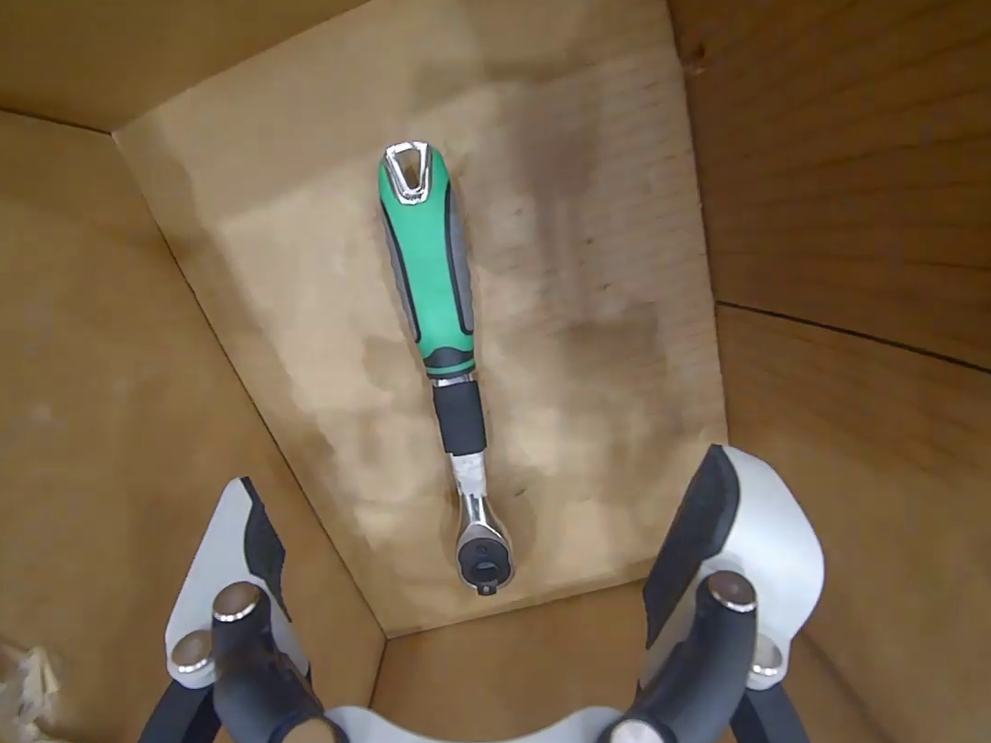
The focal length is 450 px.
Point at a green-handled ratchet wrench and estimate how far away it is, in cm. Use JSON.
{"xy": [439, 314], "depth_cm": 18.0}
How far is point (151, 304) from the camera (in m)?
0.181
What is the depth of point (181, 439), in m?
0.178
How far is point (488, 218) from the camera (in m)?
0.184
